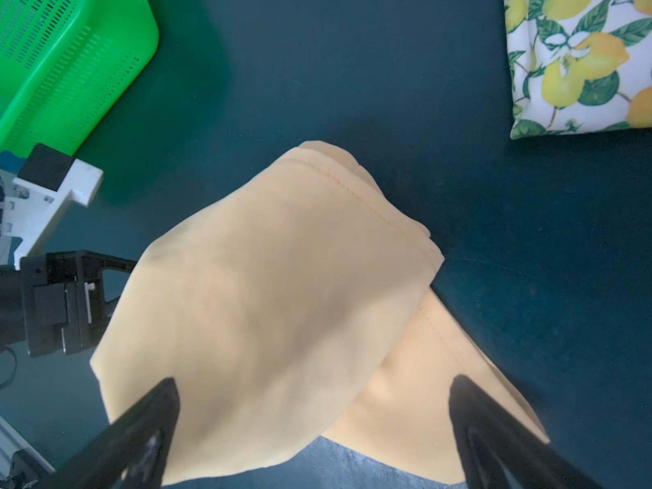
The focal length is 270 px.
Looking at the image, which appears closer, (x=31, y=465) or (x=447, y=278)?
(x=447, y=278)

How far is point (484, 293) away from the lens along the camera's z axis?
0.191m

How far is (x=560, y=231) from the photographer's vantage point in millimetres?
178

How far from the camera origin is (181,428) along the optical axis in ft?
0.359

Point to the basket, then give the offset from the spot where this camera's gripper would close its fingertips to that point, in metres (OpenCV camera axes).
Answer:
(50, 63), offset (-0.304, -0.238, 0.190)

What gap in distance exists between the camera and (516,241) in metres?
0.187

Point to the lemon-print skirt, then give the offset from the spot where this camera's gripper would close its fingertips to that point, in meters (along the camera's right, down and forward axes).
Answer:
(596,63), offset (0.153, -0.141, 0.060)

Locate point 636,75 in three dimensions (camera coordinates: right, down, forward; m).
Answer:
(0.161, -0.083, 0.150)

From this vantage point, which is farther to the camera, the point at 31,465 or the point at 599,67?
the point at 31,465

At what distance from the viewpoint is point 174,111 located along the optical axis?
13.21 inches

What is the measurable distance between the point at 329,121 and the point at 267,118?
7.0 cm

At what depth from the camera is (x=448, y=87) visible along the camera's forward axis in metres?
0.211

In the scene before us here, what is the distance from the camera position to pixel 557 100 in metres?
0.161

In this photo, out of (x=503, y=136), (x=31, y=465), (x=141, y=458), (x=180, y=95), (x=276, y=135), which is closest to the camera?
(x=141, y=458)

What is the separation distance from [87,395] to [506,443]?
480 millimetres

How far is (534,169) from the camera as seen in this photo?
7.33 inches

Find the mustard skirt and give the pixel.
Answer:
(270, 296)

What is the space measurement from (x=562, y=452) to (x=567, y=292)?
0.087 meters

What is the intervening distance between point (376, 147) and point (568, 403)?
199 millimetres

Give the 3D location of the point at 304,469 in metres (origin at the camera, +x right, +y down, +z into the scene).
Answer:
(-0.019, 0.172, 0.228)
